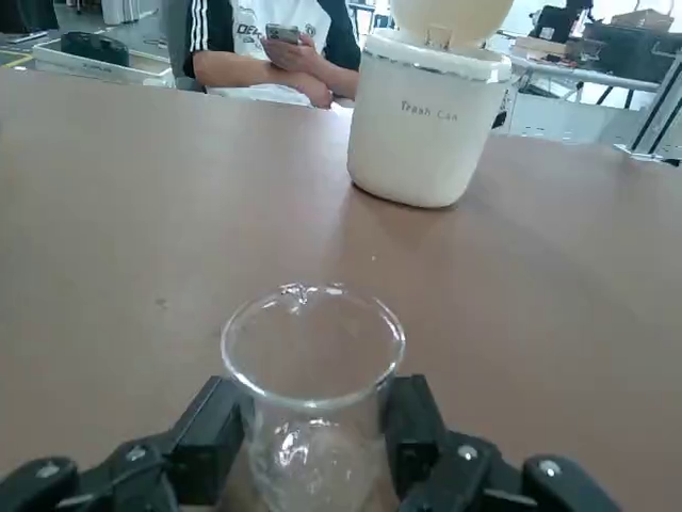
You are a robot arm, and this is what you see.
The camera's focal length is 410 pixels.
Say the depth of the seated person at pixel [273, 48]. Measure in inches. 39.9 inches
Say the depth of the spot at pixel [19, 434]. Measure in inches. 6.4 inches
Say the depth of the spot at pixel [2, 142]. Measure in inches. 14.9 inches
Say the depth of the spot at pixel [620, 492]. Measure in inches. 7.2 inches
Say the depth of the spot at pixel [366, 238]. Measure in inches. 13.2 inches
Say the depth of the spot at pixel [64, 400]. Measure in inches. 7.0 inches
